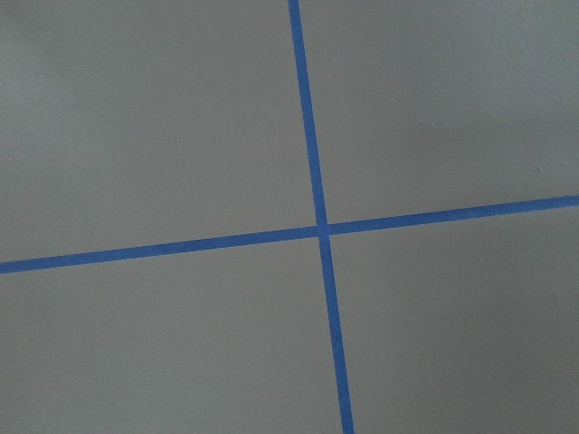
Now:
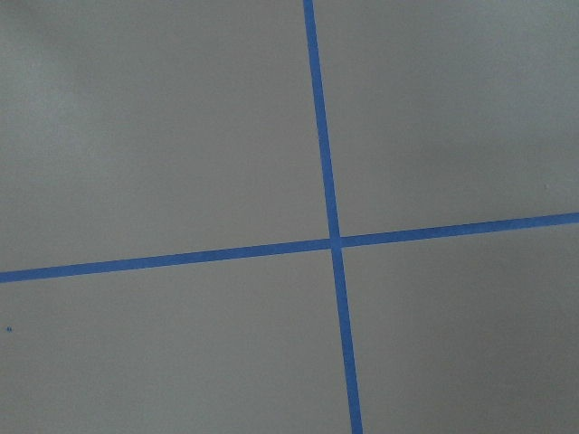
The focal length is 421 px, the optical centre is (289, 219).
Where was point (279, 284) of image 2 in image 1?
[265, 274]
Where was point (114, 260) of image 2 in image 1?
[94, 252]
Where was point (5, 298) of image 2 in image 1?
out of view
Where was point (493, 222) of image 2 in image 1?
[485, 207]
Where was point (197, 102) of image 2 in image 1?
[177, 87]
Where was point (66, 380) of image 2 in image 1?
[47, 376]
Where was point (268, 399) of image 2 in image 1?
[255, 392]
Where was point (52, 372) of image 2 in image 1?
[32, 368]
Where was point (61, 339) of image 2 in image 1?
[41, 334]
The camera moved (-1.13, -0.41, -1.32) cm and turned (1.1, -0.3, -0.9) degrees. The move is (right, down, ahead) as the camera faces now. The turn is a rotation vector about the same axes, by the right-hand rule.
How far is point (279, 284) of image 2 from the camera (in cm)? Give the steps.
In image 1: (265, 274)
Lens distortion: small
Without the rotation = (265, 274) rotated by (-1.1, 0.3, 0.9) degrees = (266, 282)
Disparity in x = 266 − 279 = -13 px
Pixels from centre = 266 − 289 = -23 px
Depth = (focal length × move right − pixels from centre × move ahead) ÷ disparity = (421 × (-1.13) − (-23) × (-1.32)) ÷ (-13) = (-475.73 − 30.36) ÷ (-13) = -506.09 ÷ (-13) = 38.9 cm
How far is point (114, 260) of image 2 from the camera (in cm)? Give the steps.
In image 1: (94, 252)
Lens distortion: small
Without the rotation = (94, 252) rotated by (-1.1, 0.3, 0.9) degrees = (96, 257)
Disparity in x = 96 − 114 = -18 px
Pixels from centre = 96 − 289 = -193 px
Depth = (focal length × move right − pixels from centre × move ahead) ÷ disparity = (421 × (-1.13) − (-193) × (-1.32)) ÷ (-18) = (-475.73 − 254.76) ÷ (-18) = -730.49 ÷ (-18) = 40.6 cm
